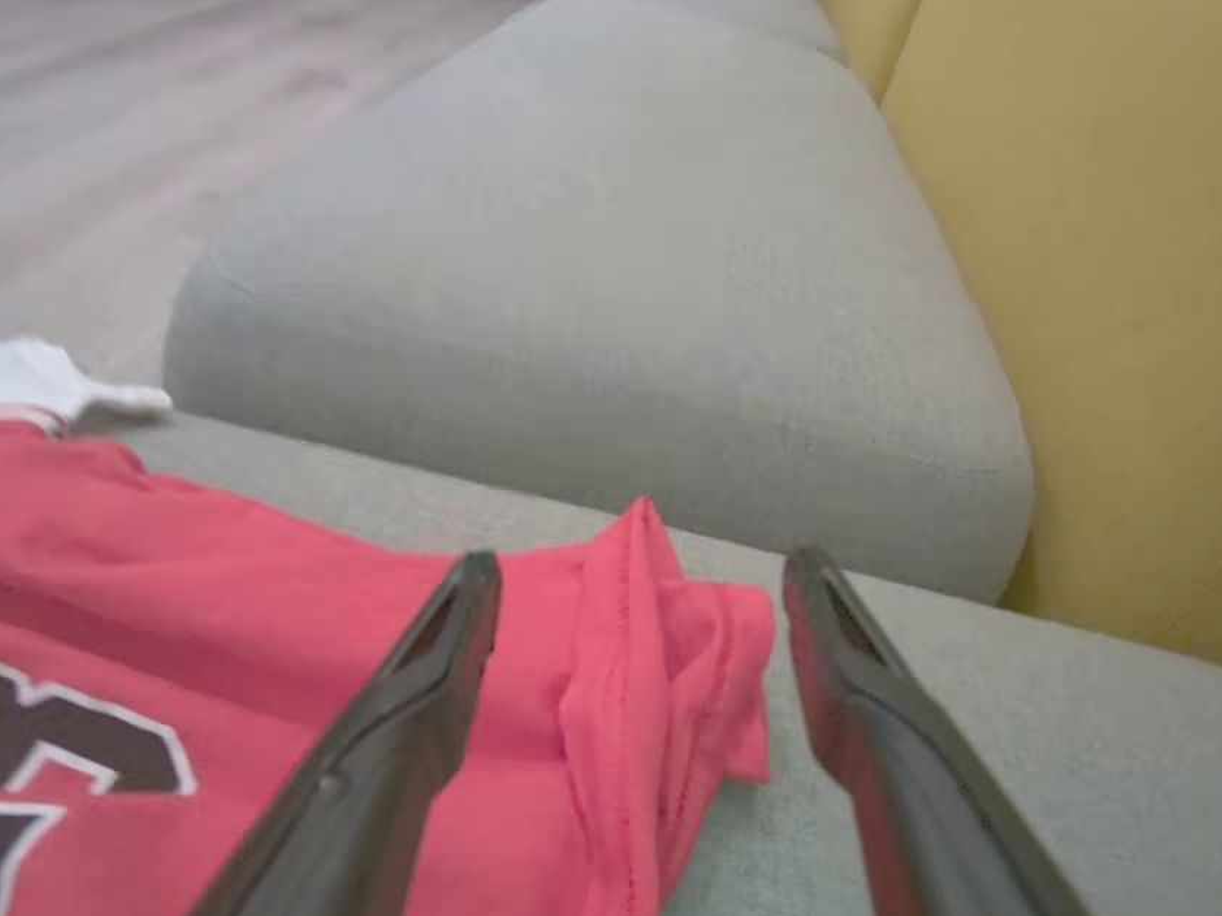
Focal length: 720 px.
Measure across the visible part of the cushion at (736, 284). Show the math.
Physical span ≈ 49.2 cm
Edges: (286, 177), (988, 344)
Span in pixels = √((988 − 286)² + (344 − 177)²) = 722 px
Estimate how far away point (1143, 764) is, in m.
0.24
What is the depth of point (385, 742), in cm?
7.6
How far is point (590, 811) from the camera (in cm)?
15.1
